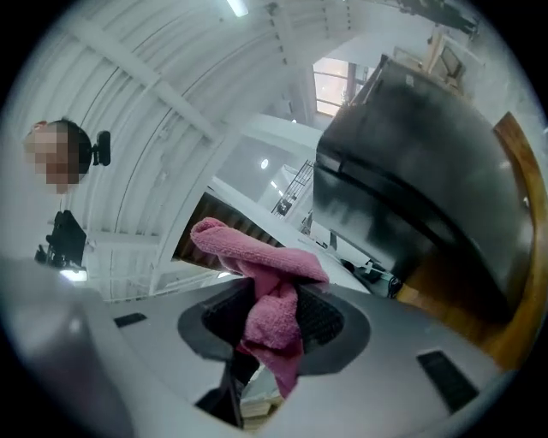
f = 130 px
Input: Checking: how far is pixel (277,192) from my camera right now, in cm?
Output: 692 centimetres.
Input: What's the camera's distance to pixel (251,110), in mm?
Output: 1488 millimetres.
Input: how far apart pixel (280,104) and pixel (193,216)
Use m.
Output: 5.88 metres.
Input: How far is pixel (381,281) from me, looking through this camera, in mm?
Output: 1081 millimetres.
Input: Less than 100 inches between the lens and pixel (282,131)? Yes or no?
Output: Yes.
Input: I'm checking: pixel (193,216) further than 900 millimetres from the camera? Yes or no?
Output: Yes.
